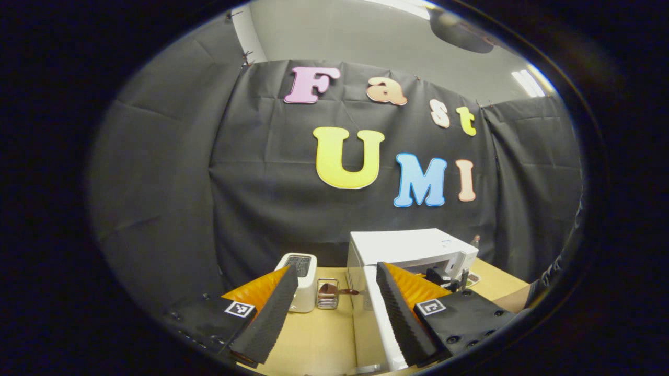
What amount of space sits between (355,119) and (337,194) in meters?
0.465

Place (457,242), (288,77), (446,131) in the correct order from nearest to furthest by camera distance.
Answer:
(457,242), (288,77), (446,131)

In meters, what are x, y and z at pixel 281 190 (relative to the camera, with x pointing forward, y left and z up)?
(0.746, 0.242, 0.009)

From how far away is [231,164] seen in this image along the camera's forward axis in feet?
2.250

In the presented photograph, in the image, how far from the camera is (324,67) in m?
0.758

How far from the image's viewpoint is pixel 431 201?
88.1cm

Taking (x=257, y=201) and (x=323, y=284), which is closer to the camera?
(x=323, y=284)

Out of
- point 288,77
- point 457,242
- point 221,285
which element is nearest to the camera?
point 457,242

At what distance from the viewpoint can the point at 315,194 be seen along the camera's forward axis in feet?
2.539

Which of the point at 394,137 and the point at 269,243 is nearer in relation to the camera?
the point at 269,243

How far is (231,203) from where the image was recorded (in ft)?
2.278

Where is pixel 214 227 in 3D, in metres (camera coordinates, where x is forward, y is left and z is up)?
(0.670, 0.606, -0.203)

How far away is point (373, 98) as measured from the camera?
80.9 cm

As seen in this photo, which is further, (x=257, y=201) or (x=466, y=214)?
(x=466, y=214)

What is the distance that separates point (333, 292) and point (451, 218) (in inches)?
35.56

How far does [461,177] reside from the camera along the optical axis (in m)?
0.902

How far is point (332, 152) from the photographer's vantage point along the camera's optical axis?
78.9 cm

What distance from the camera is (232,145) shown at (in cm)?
68.5

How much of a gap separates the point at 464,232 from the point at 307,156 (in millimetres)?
1183

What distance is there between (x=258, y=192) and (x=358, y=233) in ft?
1.619

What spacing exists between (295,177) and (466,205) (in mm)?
1136

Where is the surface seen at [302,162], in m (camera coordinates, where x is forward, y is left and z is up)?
(0.768, 0.148, 0.161)

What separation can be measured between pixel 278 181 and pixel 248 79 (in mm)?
765
